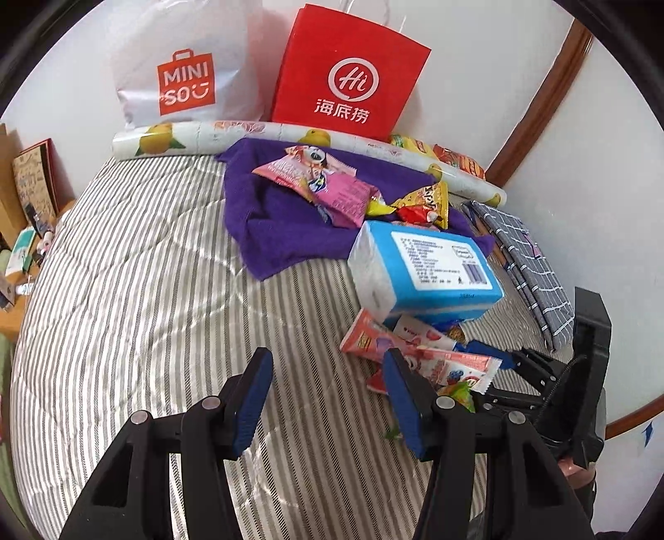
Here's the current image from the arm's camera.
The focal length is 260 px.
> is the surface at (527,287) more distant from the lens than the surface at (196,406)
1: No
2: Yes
2
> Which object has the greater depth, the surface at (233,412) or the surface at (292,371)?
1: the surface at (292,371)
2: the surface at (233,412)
1
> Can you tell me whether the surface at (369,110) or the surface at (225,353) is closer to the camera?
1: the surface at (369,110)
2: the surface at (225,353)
2
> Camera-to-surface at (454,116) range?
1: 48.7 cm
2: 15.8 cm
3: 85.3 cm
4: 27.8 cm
1
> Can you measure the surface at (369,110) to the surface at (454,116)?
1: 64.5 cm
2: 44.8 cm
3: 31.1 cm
3
